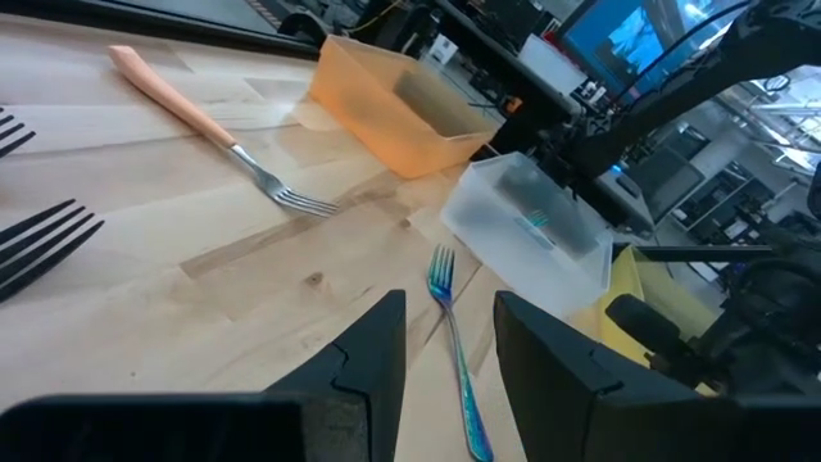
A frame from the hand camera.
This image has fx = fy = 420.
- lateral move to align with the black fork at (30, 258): 0.17 m left
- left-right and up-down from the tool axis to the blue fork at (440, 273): 0.01 m right, 0.10 m down
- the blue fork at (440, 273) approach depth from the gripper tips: 0.24 m
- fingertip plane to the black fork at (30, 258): 0.06 m
